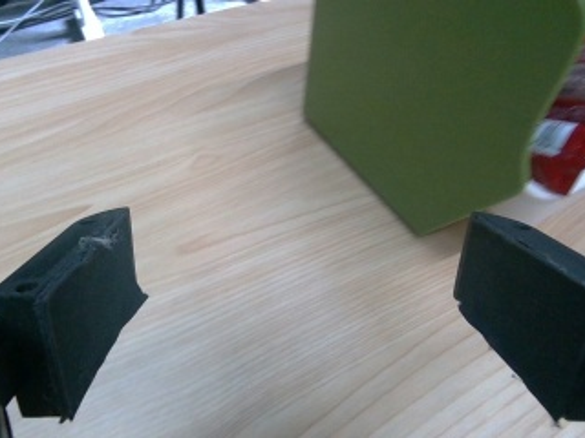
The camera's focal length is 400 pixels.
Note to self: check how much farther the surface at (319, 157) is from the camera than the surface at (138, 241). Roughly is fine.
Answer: 5 cm.
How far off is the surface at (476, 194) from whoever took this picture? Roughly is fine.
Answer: 18 cm.
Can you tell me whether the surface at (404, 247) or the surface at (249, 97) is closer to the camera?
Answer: The surface at (404, 247).
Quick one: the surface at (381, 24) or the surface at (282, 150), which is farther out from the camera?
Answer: The surface at (282, 150).
